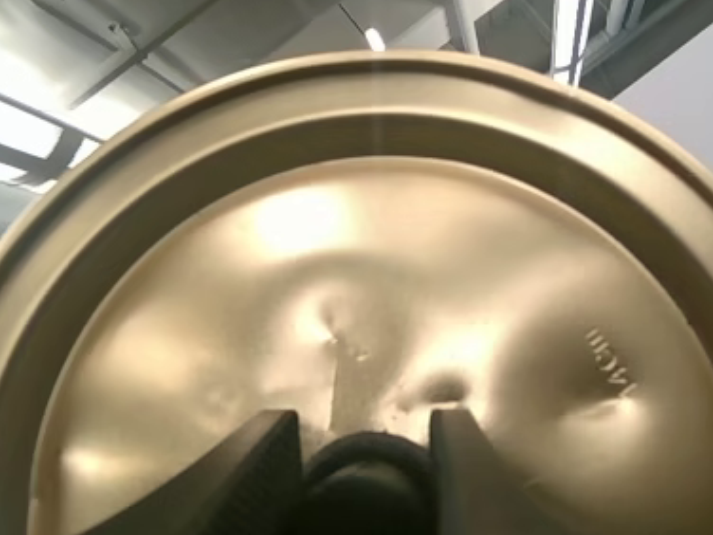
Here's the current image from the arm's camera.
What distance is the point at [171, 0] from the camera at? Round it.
approximately 47 in

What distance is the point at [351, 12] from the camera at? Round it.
approximately 60 in

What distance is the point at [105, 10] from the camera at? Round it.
approximately 45 in

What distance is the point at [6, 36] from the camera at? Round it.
approximately 45 in

